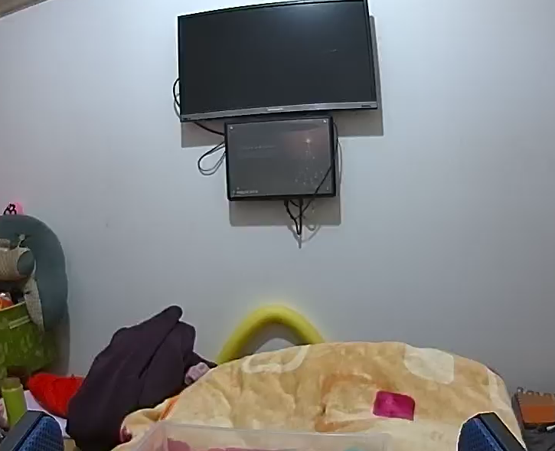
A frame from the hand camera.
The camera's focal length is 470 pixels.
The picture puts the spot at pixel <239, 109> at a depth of 1.71 m.
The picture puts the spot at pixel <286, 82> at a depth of 1.68 m.
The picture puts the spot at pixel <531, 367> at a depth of 1.66 m.
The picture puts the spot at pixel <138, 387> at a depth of 1.00 m.
